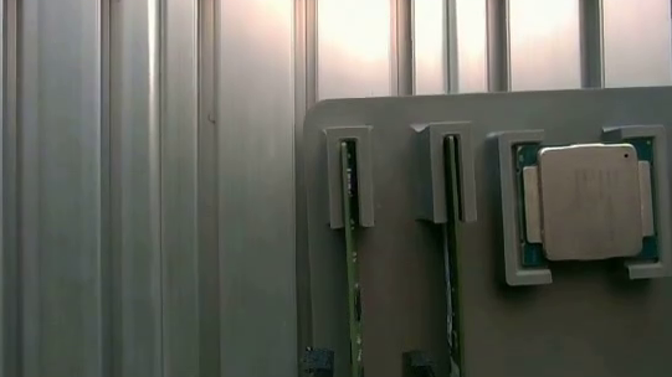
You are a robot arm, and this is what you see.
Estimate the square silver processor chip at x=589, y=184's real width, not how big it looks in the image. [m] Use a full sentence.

Measured across, the square silver processor chip at x=589, y=184 comes to 0.038 meters.

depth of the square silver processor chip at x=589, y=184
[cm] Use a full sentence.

The depth of the square silver processor chip at x=589, y=184 is 18.1 centimeters.

